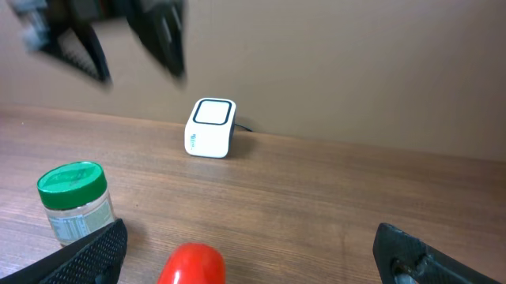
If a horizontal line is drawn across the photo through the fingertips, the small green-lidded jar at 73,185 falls above it.
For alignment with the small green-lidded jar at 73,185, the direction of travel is left.
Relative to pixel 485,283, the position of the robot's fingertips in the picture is higher.
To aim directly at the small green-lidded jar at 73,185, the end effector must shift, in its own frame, down.
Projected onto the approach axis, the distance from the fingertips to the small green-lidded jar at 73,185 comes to 15.5 cm.
